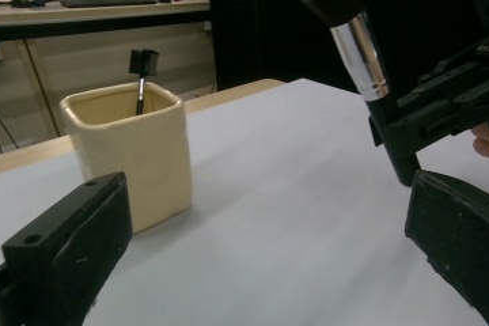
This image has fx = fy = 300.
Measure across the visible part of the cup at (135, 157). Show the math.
Physical size ≈ 12.9 cm
Opposite edges: (116, 85), (154, 224)
Apparent size = √((154 − 116)² + (224 − 85)²) = 144 px
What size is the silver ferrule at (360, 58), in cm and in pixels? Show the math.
Physical size ≈ 4.8 cm
Opposite edges: (347, 23), (376, 99)
Apparent size = √((376 − 347)² + (99 − 23)²) = 81 px
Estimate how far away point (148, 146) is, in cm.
22.2
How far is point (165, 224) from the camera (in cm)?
27.2
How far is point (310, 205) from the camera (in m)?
0.296
